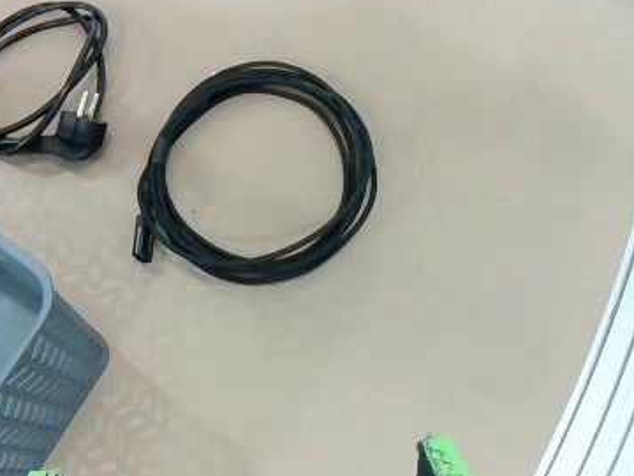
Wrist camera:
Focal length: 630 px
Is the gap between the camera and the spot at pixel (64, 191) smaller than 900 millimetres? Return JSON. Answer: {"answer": true}
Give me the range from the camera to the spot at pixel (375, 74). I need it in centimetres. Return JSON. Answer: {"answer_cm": 48.9}
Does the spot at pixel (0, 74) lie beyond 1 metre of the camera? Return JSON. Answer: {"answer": false}
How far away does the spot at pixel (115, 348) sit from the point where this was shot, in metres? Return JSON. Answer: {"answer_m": 0.407}
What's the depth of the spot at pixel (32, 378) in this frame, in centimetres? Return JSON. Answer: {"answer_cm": 30.5}
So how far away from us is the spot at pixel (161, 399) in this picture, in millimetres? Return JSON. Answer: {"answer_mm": 395}
